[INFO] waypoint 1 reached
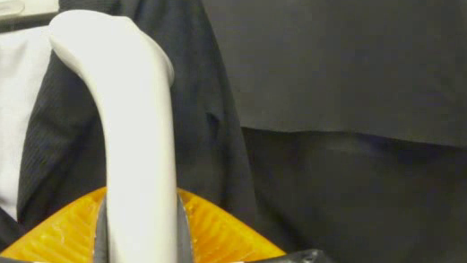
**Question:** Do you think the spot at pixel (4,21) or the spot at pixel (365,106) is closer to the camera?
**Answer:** The spot at pixel (4,21).

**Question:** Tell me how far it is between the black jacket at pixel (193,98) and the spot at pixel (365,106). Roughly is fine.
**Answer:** 28 cm.

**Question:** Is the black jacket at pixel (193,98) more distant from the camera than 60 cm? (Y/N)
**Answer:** N.

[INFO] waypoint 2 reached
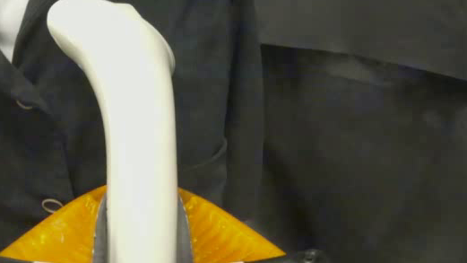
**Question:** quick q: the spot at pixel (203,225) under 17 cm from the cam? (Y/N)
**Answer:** Y.

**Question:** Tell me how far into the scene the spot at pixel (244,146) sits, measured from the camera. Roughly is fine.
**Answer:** 35 cm.

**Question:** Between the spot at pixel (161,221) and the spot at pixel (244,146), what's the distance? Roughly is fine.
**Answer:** 25 cm.

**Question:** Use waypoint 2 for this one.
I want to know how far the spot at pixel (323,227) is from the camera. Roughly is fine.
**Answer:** 62 cm.

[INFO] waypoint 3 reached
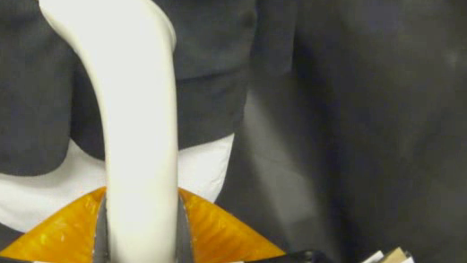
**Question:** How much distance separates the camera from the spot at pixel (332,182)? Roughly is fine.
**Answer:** 70 cm.

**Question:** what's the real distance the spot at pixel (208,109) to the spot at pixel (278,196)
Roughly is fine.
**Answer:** 71 cm.

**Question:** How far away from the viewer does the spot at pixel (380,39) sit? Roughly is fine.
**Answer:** 43 cm.

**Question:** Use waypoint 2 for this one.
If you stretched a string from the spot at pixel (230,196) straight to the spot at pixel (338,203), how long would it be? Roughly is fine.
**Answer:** 31 cm.

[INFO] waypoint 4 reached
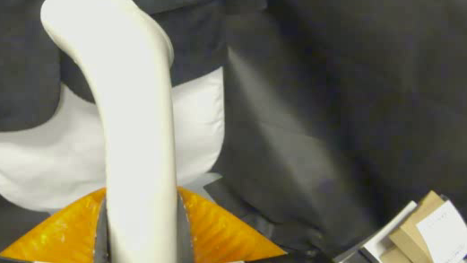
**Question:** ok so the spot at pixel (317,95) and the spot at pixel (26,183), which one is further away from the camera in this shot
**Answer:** The spot at pixel (317,95).

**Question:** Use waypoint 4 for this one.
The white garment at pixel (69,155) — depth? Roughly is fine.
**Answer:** 27 cm.

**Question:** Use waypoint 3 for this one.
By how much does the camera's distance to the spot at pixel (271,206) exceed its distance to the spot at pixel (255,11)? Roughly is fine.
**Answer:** 71 cm.

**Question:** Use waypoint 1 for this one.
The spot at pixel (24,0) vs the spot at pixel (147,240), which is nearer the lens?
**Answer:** The spot at pixel (147,240).

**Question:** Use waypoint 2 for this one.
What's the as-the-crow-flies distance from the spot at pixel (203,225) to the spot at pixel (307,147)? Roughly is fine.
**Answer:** 52 cm.

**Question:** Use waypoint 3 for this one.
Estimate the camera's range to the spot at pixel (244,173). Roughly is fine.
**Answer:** 100 cm.

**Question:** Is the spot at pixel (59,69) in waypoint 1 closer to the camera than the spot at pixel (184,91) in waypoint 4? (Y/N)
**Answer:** Y.

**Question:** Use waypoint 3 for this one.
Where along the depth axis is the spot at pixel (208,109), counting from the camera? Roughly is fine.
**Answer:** 28 cm.

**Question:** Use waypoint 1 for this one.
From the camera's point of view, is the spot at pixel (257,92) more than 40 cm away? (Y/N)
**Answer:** Y.

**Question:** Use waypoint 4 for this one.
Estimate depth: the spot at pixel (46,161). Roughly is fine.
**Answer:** 26 cm.

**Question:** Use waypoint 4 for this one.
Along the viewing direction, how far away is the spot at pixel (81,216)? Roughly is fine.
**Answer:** 11 cm.

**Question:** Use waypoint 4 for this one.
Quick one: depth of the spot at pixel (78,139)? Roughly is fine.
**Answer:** 27 cm.

